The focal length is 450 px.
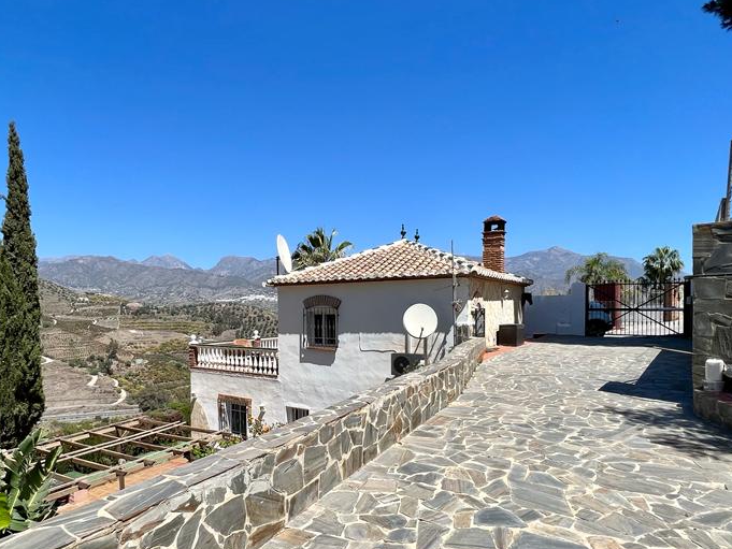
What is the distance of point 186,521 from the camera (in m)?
2.70

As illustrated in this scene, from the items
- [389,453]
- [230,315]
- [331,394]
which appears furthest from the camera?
[230,315]

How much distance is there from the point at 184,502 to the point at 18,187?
51.9 ft

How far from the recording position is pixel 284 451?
3.78 meters

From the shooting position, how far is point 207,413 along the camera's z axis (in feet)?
52.8

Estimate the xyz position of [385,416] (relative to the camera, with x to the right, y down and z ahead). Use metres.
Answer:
(0.22, 1.90, 5.80)

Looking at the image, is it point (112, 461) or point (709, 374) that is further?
point (112, 461)

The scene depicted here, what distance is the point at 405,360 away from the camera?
549 inches

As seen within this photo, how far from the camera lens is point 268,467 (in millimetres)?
3571

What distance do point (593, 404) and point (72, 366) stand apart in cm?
4637

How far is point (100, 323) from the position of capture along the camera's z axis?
177 ft

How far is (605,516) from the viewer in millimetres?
4136

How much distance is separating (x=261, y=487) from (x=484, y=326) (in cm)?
1324

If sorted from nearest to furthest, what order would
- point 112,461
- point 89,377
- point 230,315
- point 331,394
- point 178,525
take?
point 178,525 → point 112,461 → point 331,394 → point 89,377 → point 230,315

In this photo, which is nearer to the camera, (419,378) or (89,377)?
(419,378)

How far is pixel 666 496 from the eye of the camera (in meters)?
4.56

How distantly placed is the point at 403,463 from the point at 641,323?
2353 cm

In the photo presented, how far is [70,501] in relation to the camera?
315 inches

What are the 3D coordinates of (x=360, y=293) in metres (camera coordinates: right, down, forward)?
(-0.28, 0.75, 14.89)

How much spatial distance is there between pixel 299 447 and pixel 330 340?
1138 cm

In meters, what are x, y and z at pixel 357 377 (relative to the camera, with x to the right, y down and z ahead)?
(-0.37, 3.51, 14.63)

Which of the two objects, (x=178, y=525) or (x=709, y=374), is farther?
(x=709, y=374)

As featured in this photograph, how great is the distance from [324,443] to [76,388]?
124ft
